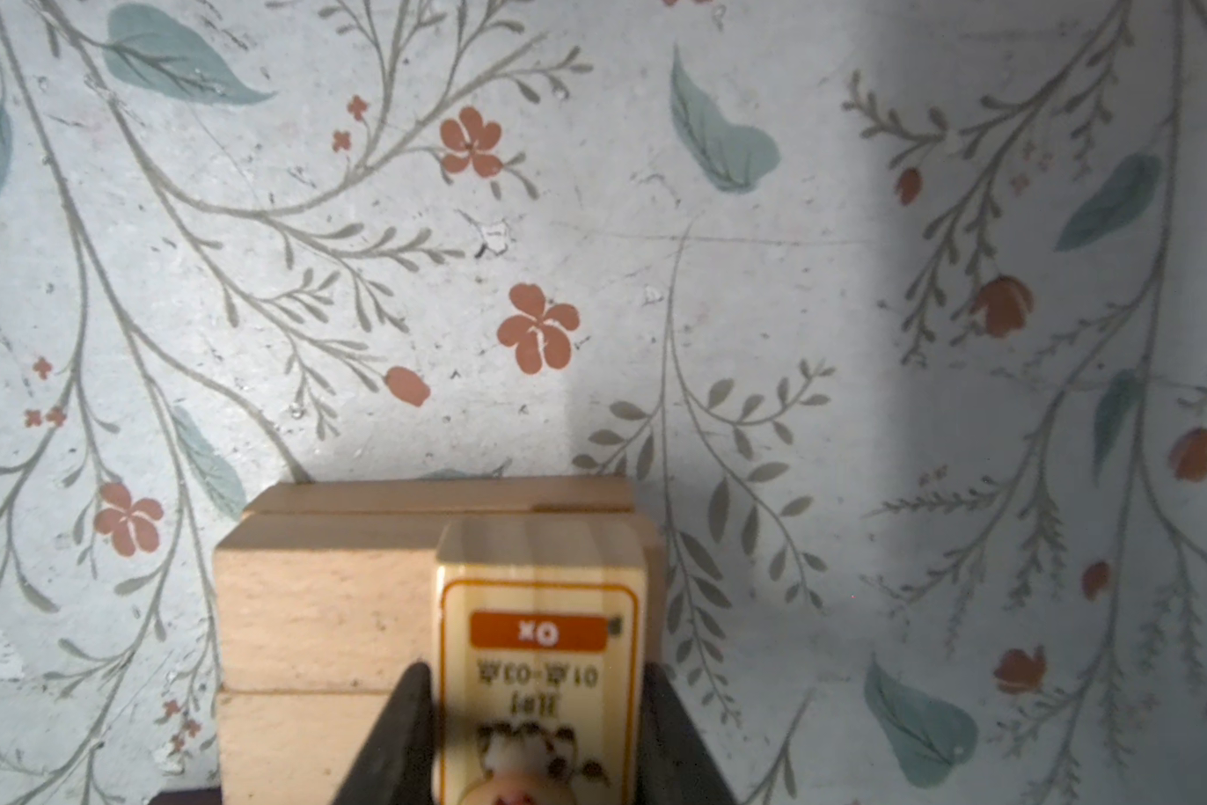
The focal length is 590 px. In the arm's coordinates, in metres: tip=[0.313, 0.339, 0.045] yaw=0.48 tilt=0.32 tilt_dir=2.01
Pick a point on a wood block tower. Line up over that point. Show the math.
Wood block tower: at (318, 622)
Spot straight below the gripper: (530, 699)
Gap right in the picture: about -0.036 m
Gap up in the picture: about 0.009 m
Picture right, in the arm's axes = (cos(yaw), sin(yaw)) = (cos(0.48), sin(0.48)) = (0.887, 0.462)
Picture up, in the arm's axes = (-sin(yaw), cos(yaw)) = (-0.462, 0.887)
Move = gap right * picture right + gap up * picture up = -0.036 * (0.887, 0.462) + 0.009 * (-0.462, 0.887) = (-0.036, -0.009) m
Target = tip + move = (0.313, 0.339) + (-0.036, -0.009) = (0.277, 0.330) m
Distance to move = sqrt((-0.036)^2 + (-0.009)^2) = 0.037 m
Lined up already (within 0.02 m)? 0.037 >= 0.02, so no
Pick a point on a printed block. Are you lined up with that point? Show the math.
Printed block: at (539, 576)
Spot straight below the gripper: (530, 699)
Gap right in the picture: about 0.000 m
Gap up in the picture: about 0.025 m
Picture right, in the arm's axes = (cos(yaw), sin(yaw)) = (cos(0.48), sin(0.48)) = (0.887, 0.462)
Picture up, in the arm's axes = (-sin(yaw), cos(yaw)) = (-0.462, 0.887)
Move = gap right * picture right + gap up * picture up = 0.000 * (0.887, 0.462) + 0.025 * (-0.462, 0.887) = (-0.012, 0.022) m
Target = tip + move = (0.313, 0.339) + (-0.012, 0.022) = (0.301, 0.361) m
Distance to move = sqrt((-0.012)^2 + 0.022^2) = 0.025 m
Lined up (within 0.02 m)? 0.025 >= 0.02, so no
